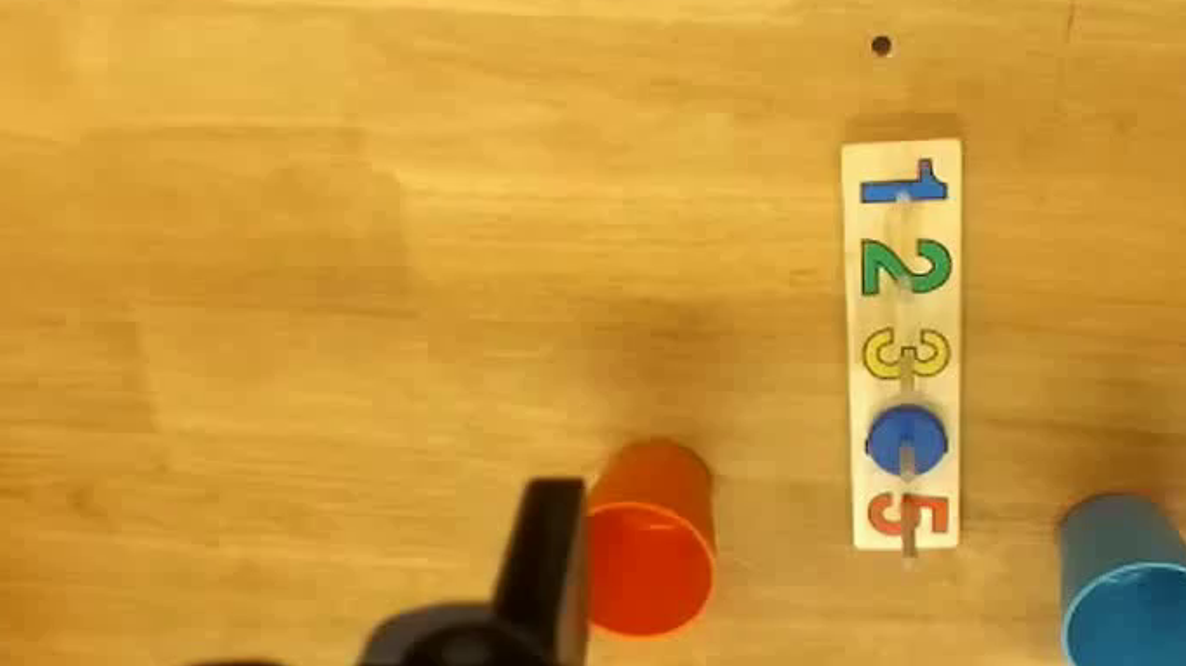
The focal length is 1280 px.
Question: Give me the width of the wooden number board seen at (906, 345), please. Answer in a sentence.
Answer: The wooden number board seen at (906, 345) measures 5.8 centimeters across.

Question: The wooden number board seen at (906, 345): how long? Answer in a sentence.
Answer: In real life, the wooden number board seen at (906, 345) is about 21.2 centimeters long.

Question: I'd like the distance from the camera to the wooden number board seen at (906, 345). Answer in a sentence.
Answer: The estimated depth of the wooden number board seen at (906, 345) from the camera is 62.0 centimeters.

